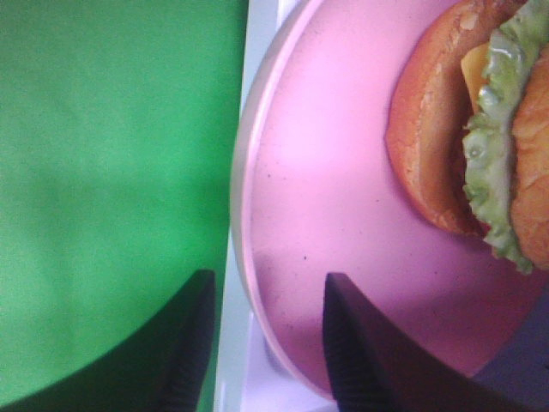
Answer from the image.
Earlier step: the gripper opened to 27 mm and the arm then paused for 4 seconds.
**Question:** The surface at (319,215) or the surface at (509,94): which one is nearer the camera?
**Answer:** surface at (509,94)

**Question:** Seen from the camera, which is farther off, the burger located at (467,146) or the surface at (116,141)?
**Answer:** surface at (116,141)

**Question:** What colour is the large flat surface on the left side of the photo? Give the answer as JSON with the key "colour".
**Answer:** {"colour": "green"}

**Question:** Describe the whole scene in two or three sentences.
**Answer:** A pink plate with a burger on it takes up much of the right side of the view, and the burger shows a bun, lettuce and a bit of yellow cheese. To the left is a plain green surface, with a pale strip running along its edge beside the plate. Two dark gripper fingers reach in from the bottom.

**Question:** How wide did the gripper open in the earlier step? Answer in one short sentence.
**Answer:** The gripper opened to 27 mm.

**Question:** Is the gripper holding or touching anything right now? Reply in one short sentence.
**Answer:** The gripper doesn't appear to be holding anything, though one finger is right over the rim of the round dish.

